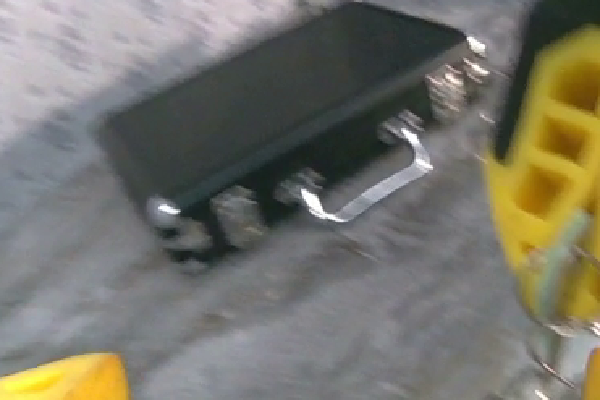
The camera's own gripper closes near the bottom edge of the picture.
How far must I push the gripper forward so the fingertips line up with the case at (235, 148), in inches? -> 13.8 inches.
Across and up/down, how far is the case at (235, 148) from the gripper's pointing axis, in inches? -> Left: 3.3 inches, down: 5.1 inches.
